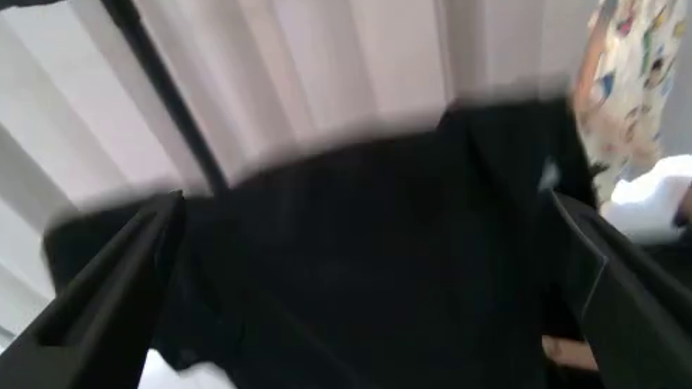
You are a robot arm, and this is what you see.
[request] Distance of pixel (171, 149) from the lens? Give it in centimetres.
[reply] It's about 100.1 centimetres away.
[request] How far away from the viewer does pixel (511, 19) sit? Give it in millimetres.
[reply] That's 999 millimetres.
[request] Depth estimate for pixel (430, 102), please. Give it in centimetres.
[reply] 109.3 centimetres from the camera.
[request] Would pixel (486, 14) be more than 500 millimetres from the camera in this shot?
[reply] Yes.
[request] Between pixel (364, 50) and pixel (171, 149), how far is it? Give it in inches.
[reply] Best guess: 18.3 inches.
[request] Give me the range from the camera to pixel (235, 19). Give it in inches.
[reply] 35.1 inches, roughly.
